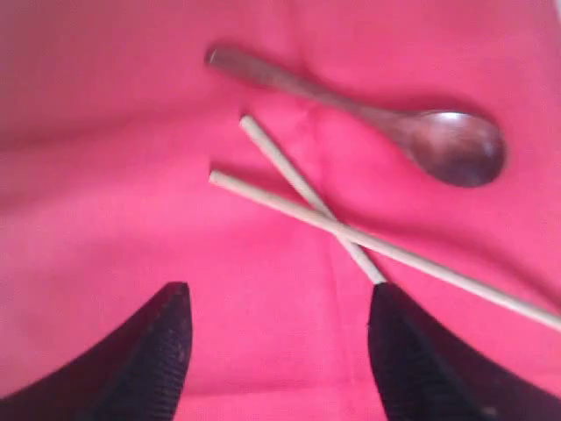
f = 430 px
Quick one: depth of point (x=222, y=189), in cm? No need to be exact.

The camera is 25 centimetres from point (x=222, y=189).

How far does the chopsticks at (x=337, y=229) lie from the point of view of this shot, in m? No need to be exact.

Close to 0.24 metres.

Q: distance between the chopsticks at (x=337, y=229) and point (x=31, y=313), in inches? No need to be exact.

Just about 7 inches.

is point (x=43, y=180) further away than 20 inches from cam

nope

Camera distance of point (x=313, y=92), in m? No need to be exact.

0.25 metres or so.

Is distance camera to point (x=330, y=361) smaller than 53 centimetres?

yep

